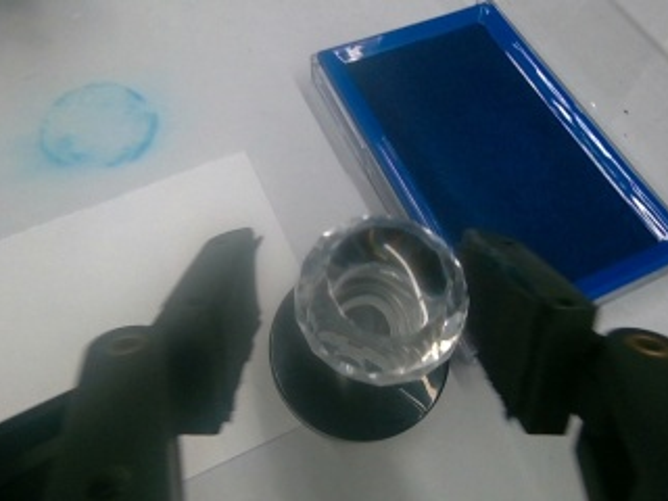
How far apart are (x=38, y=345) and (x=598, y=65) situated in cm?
25.7

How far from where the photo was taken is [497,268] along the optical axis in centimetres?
8.6

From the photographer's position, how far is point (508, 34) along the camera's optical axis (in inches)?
7.62

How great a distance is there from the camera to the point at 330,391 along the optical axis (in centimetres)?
10.2

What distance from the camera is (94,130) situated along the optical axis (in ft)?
0.607

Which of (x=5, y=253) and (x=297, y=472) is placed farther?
(x=5, y=253)

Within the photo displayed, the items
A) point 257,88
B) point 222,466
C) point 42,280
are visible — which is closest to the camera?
point 222,466

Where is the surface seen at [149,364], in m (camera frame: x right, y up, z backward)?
(-0.027, -0.017, -0.065)

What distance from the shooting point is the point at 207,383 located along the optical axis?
0.226 ft

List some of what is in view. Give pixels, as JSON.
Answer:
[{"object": "stamp", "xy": [380, 301]}]

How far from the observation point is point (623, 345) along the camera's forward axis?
0.226ft

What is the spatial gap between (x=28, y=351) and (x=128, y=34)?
0.483ft

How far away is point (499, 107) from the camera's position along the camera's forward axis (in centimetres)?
18.0

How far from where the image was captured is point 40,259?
0.529 feet

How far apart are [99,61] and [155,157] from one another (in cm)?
6.1

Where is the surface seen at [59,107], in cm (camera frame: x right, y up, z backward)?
(-11.7, 6.1, -18.9)
